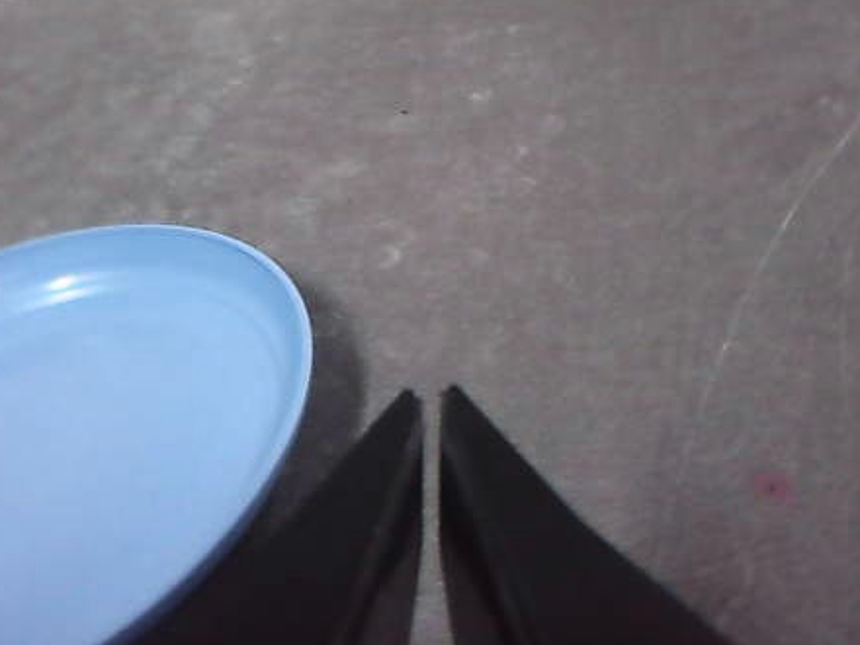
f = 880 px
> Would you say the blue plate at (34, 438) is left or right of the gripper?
Left.
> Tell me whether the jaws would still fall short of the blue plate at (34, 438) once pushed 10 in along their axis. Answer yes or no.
No.
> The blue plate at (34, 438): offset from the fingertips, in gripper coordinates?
5.2 in to the left, 4.3 in down and 5.8 in forward.
